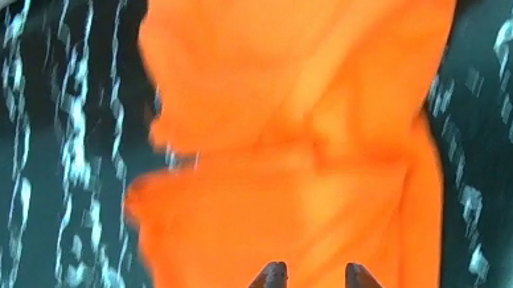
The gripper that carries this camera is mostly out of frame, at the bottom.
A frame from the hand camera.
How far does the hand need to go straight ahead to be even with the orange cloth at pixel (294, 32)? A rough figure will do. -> 0.19 metres.
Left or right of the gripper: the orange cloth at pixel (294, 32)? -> It's left for the orange cloth at pixel (294, 32).
